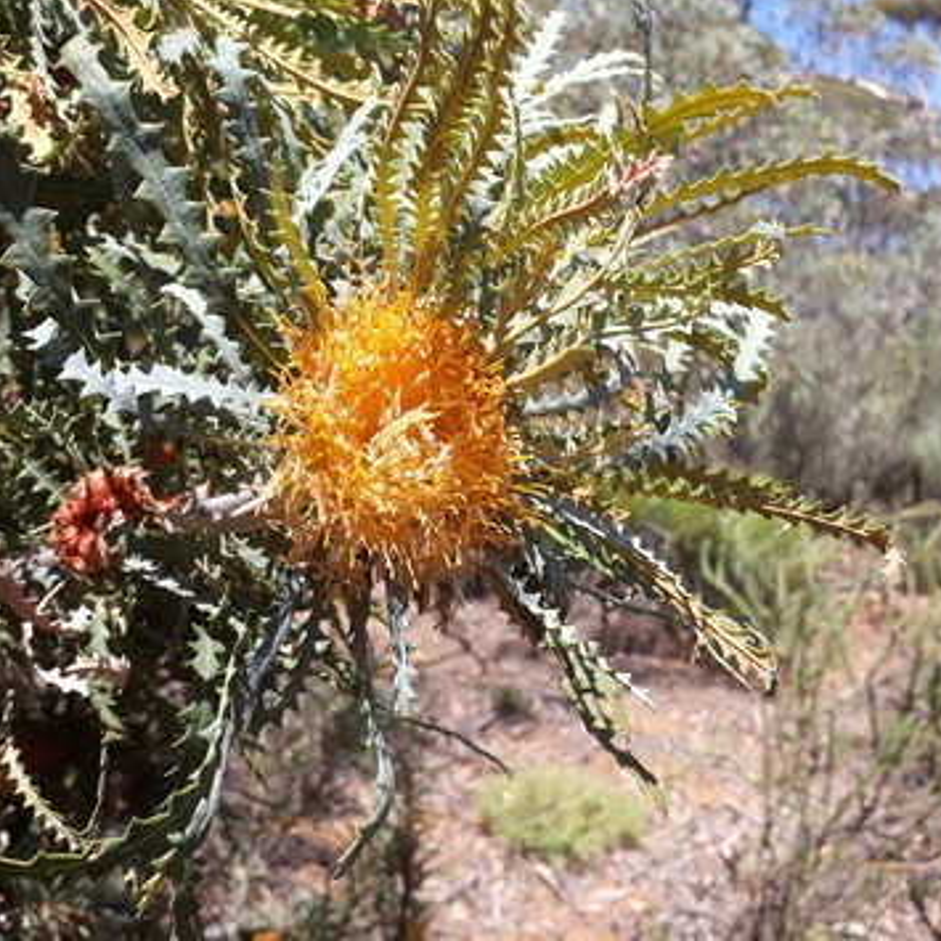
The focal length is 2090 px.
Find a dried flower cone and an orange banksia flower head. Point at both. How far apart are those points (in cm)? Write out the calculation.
Dried flower cone: pixel (99, 518), depth ≈ 53.5 cm
Orange banksia flower head: pixel (393, 443), depth ≈ 52.0 cm
Offset in the image plane ≈ 7.8 cm
Depth offset = 53.5 - 52.0 = 1.5 cm
Straight-line distance = √(offset in the image plane² + depth offset²) = √(7.8² + 1.5²) = 7.9 cm
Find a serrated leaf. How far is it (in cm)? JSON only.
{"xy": [160, 388], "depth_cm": 51.6}
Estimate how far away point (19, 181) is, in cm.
52.2
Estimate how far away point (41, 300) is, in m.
0.525
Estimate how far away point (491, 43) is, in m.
0.500
